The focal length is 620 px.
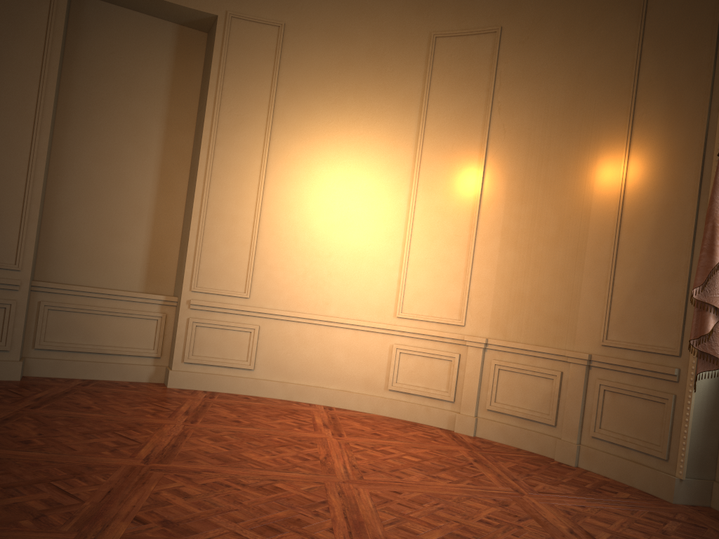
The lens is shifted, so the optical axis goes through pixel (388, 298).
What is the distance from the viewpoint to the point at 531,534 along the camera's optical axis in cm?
316

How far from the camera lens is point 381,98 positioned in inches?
246

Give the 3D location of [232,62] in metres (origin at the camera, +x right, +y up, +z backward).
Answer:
(-1.56, 2.36, -6.24)

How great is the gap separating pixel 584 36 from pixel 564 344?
262 cm

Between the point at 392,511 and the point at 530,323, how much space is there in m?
2.60

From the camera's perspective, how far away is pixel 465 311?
18.9 ft

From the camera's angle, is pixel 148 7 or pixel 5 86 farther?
pixel 148 7

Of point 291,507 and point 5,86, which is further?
point 5,86

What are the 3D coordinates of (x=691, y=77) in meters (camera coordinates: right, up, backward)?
(2.16, 1.57, -4.44)

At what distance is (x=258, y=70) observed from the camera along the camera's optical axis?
629 cm

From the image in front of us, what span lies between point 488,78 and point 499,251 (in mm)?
1659

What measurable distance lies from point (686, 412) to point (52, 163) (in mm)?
5961

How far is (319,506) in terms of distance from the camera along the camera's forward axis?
319cm

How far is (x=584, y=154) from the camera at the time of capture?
5162mm

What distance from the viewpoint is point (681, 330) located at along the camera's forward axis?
13.9 ft

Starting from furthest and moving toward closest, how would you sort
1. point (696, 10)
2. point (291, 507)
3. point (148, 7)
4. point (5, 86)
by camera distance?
point (148, 7) > point (5, 86) > point (696, 10) > point (291, 507)

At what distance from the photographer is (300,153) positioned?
6.32 m

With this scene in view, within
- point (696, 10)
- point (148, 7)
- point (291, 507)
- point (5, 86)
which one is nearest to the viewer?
point (291, 507)

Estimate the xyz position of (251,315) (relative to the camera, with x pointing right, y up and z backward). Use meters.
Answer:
(-1.39, -0.17, -6.28)

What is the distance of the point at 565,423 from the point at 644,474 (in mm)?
765

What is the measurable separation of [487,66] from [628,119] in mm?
1583

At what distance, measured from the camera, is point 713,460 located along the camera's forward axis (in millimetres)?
4184

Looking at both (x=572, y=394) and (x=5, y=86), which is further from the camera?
(x=5, y=86)
